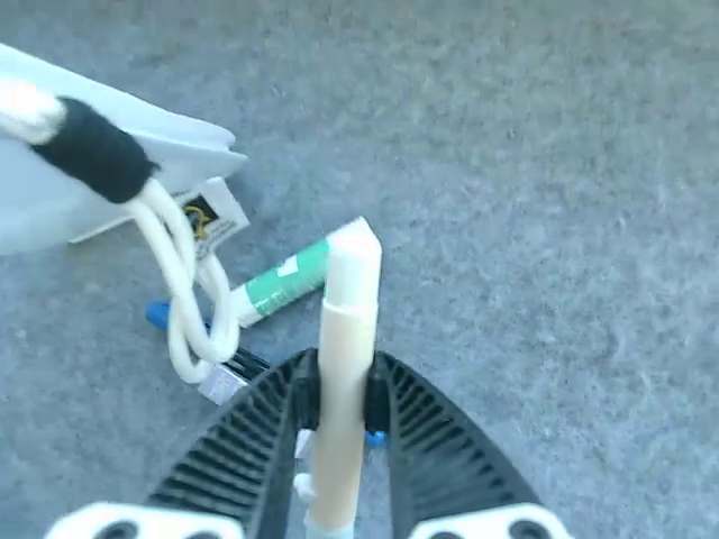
The tube near (x=282, y=282) is at a depth of 249 millimeters.
In camera coordinates, the white pen near (x=349, y=292) has a depth of 118 millimeters.
The estimated depth of the point at (x=253, y=76) from the camera is 312 millimeters.
The distance between the camera and the point at (x=526, y=90) comes out to 273 millimeters.
The z-distance from the camera to the point at (x=669, y=398) is 217 millimeters.
The estimated depth of the point at (x=574, y=96) from the camera is 267 millimeters.
Between the tube near (x=282, y=282) and the white pen near (x=349, y=292), the distance is 137 millimeters.
